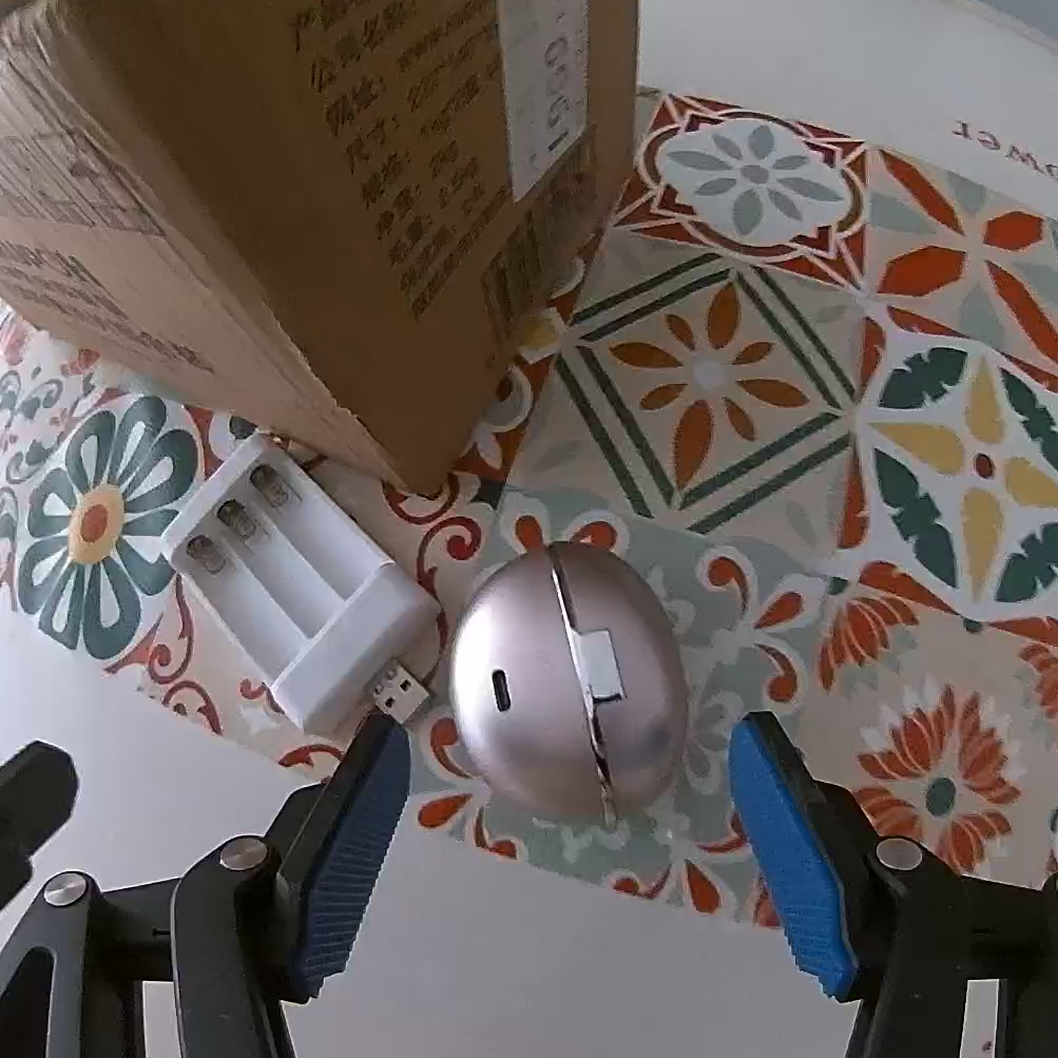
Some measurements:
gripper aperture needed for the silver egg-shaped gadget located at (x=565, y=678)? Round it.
5 cm
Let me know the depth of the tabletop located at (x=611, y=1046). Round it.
13 cm
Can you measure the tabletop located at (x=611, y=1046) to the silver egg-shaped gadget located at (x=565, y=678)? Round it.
10 cm
